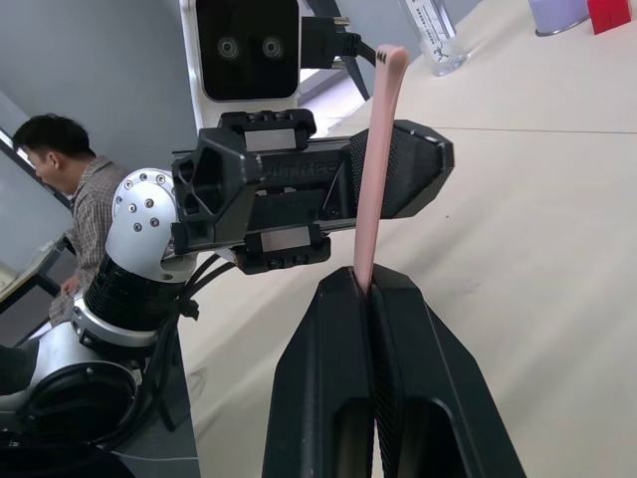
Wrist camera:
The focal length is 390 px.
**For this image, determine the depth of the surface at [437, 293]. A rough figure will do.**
27 cm

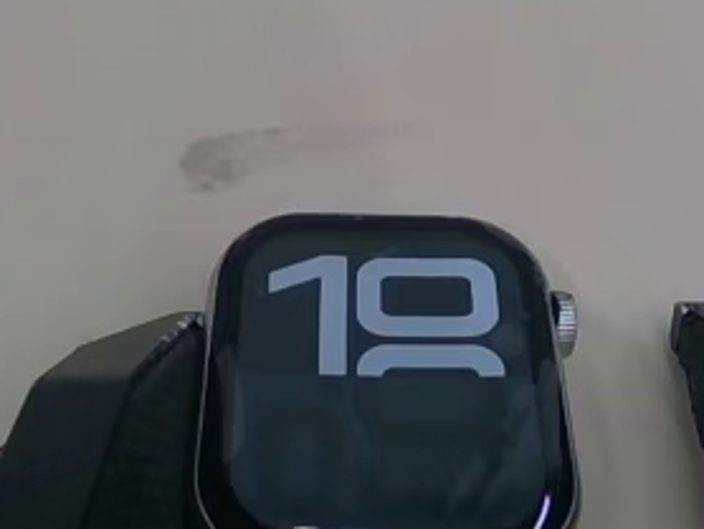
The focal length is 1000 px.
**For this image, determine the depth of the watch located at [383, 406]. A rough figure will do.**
9 cm

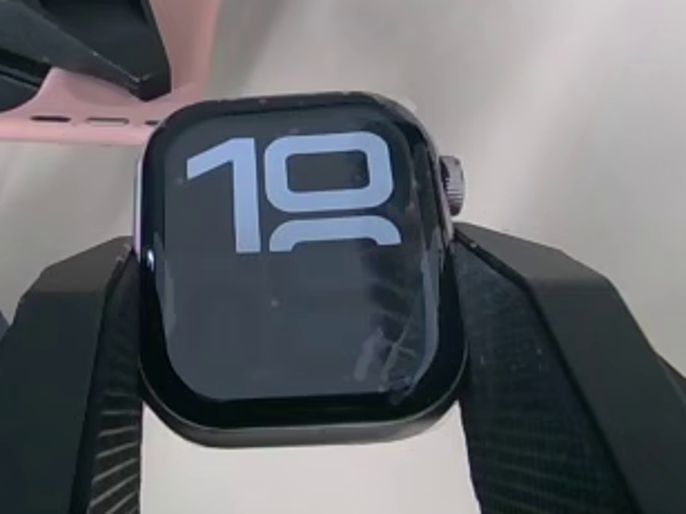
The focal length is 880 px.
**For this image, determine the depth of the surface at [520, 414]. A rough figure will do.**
8 cm

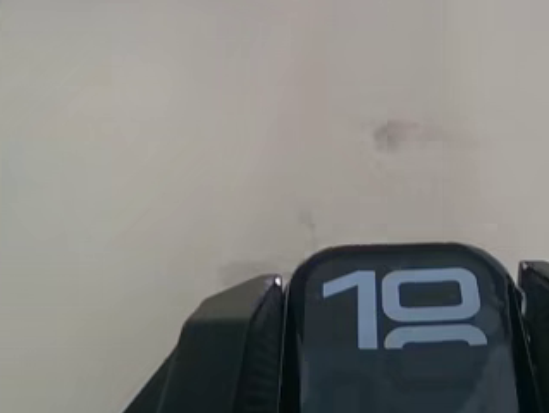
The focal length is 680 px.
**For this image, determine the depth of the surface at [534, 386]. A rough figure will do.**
9 cm

